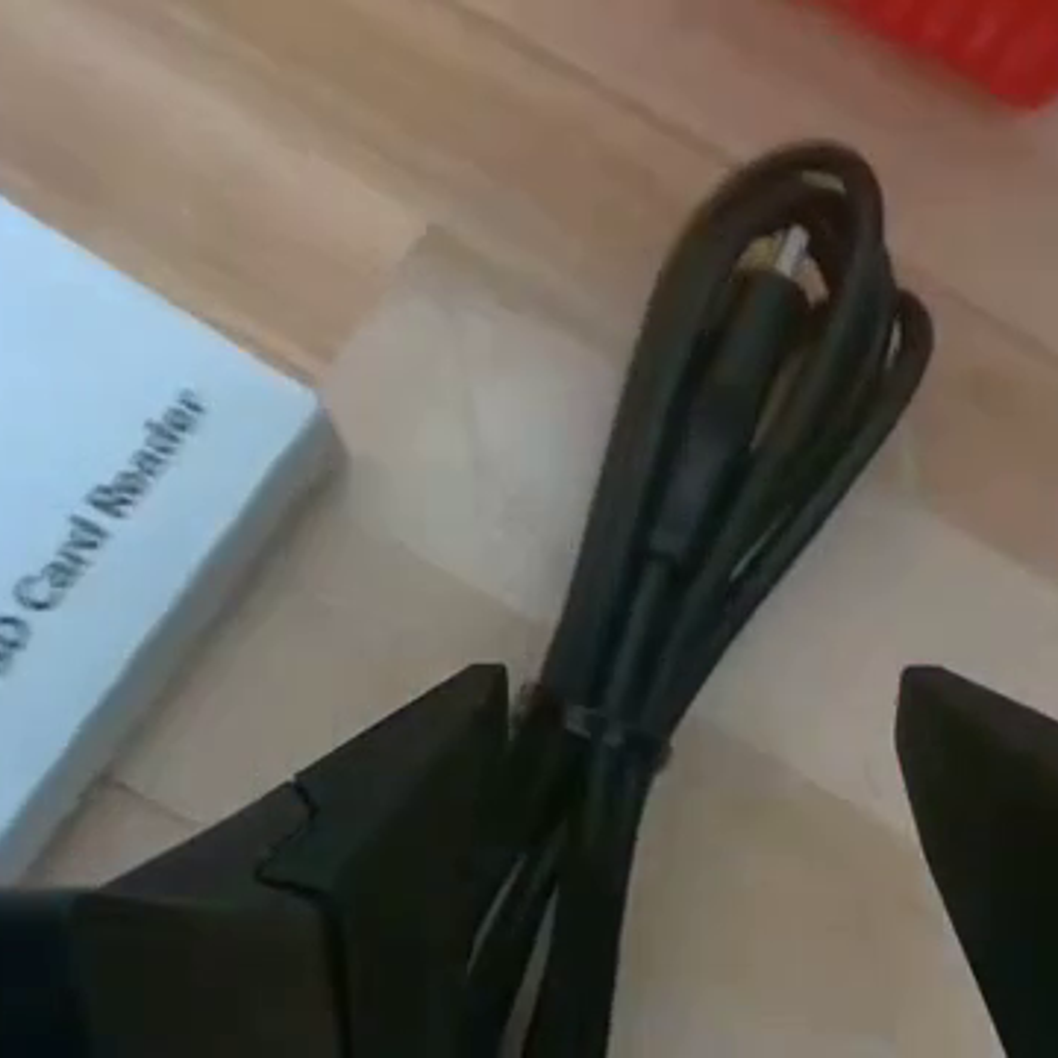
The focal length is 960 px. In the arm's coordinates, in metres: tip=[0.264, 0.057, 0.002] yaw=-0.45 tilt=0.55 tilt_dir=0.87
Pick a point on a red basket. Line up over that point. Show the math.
Red basket: at (1003, 54)
Going straight down, the gripper lands at: (697, 695)
Gap right in the image ≈ 0.052 m
Gap up in the image ≈ 0.097 m
Image right, in the arm's axes = (cos(yaw), sin(yaw)) = (cos(-0.45), sin(-0.45)) = (0.900, -0.435)
Image up, in the arm's axes = (-sin(yaw), cos(yaw)) = (0.435, 0.900)
Move = gap right · image right + gap up · image up = 0.052 · (0.900, -0.435) + 0.097 · (0.435, 0.900) = (0.089, 0.065) m
New position = tip + move = (0.264, 0.057) + (0.089, 0.065) = (0.353, 0.122) m
Length of the move = √(0.089² + 0.065²) = 0.110 m
Already lined up (within 0.02 m)? 0.110 ≥ 0.02, so no
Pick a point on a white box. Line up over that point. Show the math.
White box: at (16, 459)
Going straight down, the gripper lands at: (697, 695)
Gap right in the image ≈ -0.079 m
Gap up in the image ≈ 0.026 m
Image right, in the arm's axes = (cos(yaw), sin(yaw)) = (cos(-0.45), sin(-0.45)) = (0.900, -0.435)
Image up, in the arm's axes = (-sin(yaw), cos(yaw)) = (0.435, 0.900)
Move = gap right · image right + gap up · image up = -0.079 · (0.900, -0.435) + 0.026 · (0.435, 0.900) = (-0.060, 0.058) m
New position = tip + move = (0.264, 0.057) + (-0.060, 0.058) = (0.204, 0.115) m
Length of the move = √((-0.060)² + 0.058²) = 0.083 m
Already lined up (within 0.02 m)? 0.083 ≥ 0.02, so no
